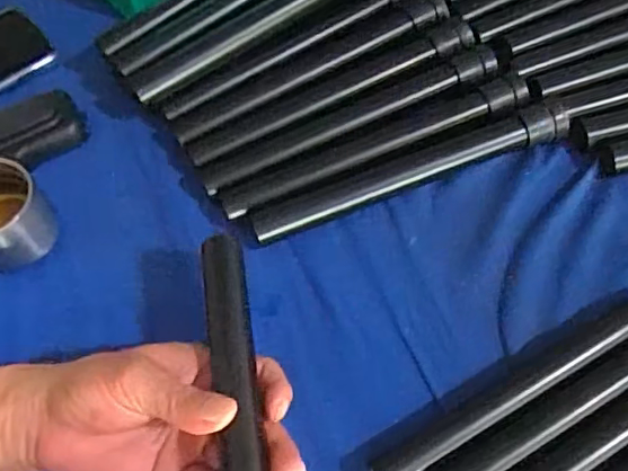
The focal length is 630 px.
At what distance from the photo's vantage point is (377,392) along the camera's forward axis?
39.5cm

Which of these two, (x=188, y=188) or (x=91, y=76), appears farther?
(x=91, y=76)

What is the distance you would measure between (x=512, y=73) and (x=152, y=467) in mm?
381

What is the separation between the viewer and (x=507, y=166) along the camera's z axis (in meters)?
0.459

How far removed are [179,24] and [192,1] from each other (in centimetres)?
2.3

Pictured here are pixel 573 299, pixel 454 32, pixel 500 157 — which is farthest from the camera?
pixel 454 32

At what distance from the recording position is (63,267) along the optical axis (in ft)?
1.514

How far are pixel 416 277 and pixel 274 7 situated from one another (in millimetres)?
245

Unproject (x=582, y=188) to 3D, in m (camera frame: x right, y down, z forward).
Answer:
(0.199, -0.035, 0.448)

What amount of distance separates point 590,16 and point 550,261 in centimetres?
23.3

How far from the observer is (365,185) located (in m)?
0.451

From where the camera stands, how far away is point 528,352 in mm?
393

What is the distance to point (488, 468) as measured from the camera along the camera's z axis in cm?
34.6

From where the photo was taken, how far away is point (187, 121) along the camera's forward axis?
49.6cm

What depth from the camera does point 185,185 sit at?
0.472 meters

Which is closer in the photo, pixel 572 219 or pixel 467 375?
pixel 467 375

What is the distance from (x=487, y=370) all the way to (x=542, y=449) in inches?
2.40

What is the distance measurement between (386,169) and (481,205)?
7.5cm

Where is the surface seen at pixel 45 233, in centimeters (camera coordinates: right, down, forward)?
(-18.7, 0.0, 46.4)

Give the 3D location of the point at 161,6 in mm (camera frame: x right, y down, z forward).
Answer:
(-117, -179, 518)

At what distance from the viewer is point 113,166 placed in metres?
0.495

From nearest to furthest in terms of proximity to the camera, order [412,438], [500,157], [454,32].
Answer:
[412,438]
[500,157]
[454,32]

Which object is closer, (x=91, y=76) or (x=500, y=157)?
(x=500, y=157)
